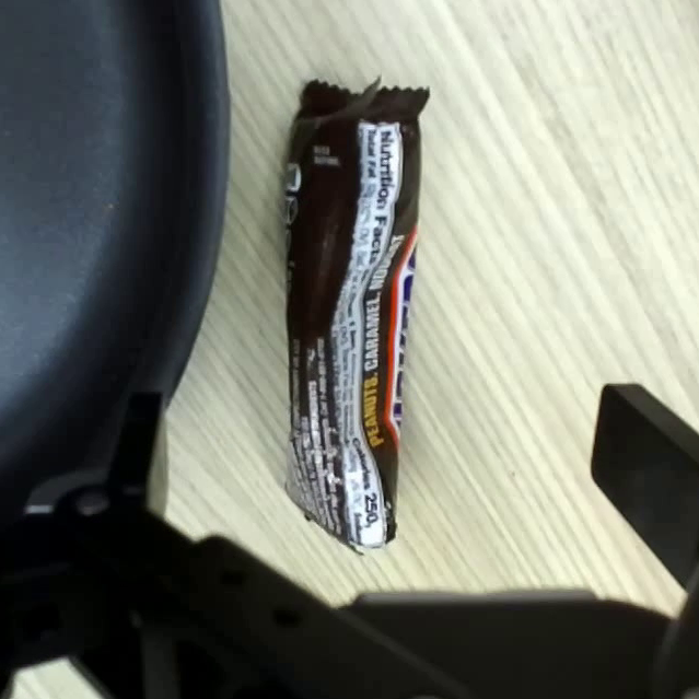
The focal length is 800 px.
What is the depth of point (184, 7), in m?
0.151
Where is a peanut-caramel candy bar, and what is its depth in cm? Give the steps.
Position in the image: (351, 307)
Endpoints: (325, 530), (359, 93)
Span in the image = √((359 − 325)² + (530 − 93)²) = 438 px
Physical span ≈ 11.6 cm
Depth = focal length × physical span ÷ span in the image = 800 × 11.6 ÷ 438 = 21.2 cm
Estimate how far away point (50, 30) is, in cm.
20.4
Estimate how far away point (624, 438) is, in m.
0.147
